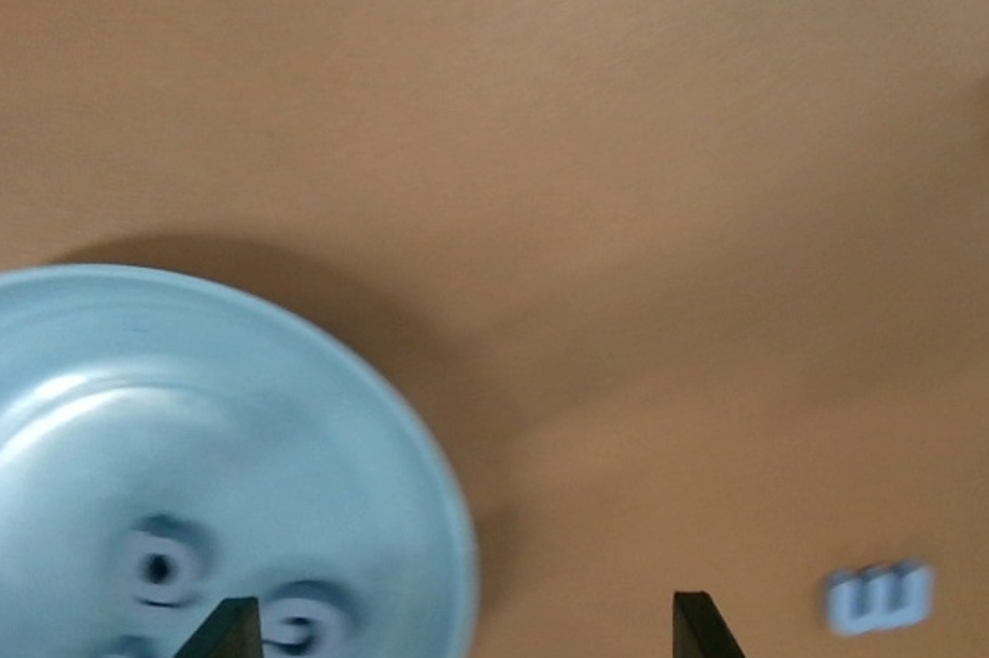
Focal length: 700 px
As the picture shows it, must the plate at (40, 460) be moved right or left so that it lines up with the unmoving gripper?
Right
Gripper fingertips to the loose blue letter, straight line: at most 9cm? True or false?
False
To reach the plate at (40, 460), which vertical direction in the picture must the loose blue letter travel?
Up
